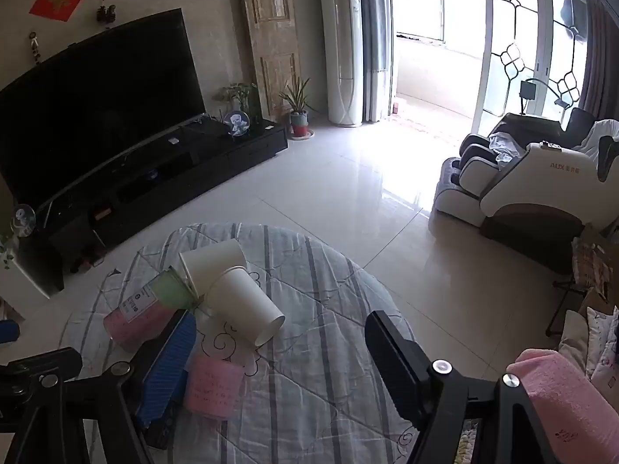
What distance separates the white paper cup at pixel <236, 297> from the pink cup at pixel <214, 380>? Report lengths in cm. Estimated: 10.7 centimetres.
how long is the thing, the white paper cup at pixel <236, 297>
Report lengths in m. I make the white paper cup at pixel <236, 297> about 0.105 metres.
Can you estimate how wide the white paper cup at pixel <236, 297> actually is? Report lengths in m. About 0.060 metres, judging by the image.
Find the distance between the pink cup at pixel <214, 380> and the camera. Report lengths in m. Roughly 0.263 metres.
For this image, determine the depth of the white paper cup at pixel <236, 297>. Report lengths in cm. Around 32.7 centimetres.
